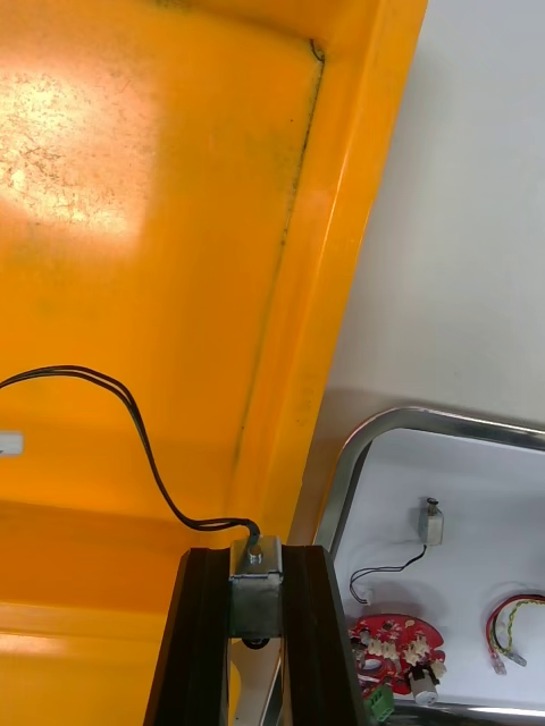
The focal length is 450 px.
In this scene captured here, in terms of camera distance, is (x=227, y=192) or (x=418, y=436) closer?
(x=227, y=192)

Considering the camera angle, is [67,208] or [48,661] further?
[48,661]

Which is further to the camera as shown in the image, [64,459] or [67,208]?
[64,459]

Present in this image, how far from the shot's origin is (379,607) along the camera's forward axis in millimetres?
298

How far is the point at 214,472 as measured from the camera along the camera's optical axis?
26.2 cm

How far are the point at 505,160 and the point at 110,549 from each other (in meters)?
0.30

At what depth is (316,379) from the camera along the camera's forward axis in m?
0.18

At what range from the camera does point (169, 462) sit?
0.845ft

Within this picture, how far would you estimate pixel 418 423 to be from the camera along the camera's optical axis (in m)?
0.24

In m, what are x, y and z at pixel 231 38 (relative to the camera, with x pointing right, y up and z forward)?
(-0.014, 0.148, 0.208)

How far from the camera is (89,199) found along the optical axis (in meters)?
0.22

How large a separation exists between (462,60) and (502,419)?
0.660 ft

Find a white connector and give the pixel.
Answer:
[10, 442]

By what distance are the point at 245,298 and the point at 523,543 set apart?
0.820ft

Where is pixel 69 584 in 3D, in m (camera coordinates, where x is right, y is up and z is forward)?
(-0.092, -0.112, 0.212)

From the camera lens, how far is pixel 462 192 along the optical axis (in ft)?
0.78

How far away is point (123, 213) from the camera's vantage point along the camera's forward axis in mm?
222

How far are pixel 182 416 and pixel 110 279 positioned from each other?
84mm
